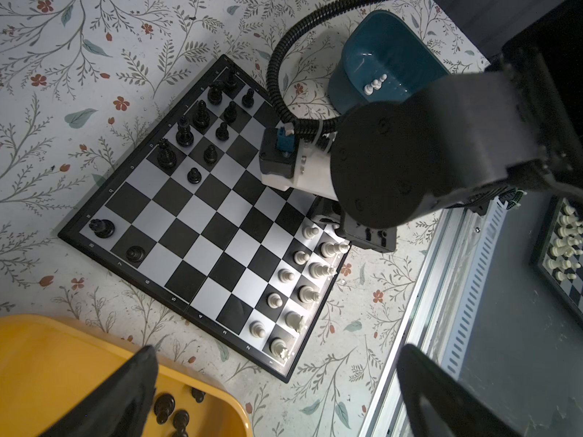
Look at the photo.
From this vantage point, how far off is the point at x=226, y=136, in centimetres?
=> 30.2 cm.
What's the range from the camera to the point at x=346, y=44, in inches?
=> 13.5 in.
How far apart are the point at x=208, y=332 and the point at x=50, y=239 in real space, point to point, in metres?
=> 0.185 m.
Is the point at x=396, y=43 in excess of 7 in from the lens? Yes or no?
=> Yes.
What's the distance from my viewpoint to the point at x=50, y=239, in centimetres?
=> 23.6 cm.
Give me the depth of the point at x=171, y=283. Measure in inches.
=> 10.1 in.
